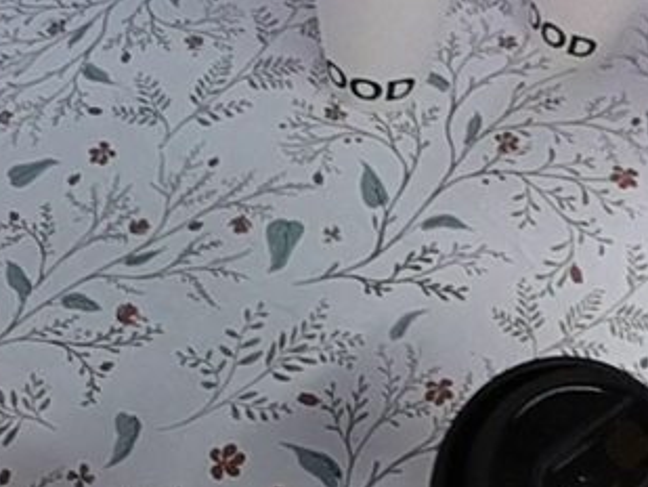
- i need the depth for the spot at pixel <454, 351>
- The depth at the spot at pixel <454, 351> is 34.7 cm.
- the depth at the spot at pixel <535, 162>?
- The range from the camera to the spot at pixel <535, 162> is 41.1 cm.
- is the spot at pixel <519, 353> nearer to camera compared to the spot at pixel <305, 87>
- Yes.
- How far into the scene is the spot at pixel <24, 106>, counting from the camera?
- The estimated depth of the spot at pixel <24, 106> from the camera is 43.1 cm.
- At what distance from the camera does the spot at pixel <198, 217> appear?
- From where the picture was taken, the spot at pixel <198, 217> is about 38.6 cm away.
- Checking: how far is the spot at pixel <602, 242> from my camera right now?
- Relative to the camera, the spot at pixel <602, 242> sits at a depth of 38.2 cm.
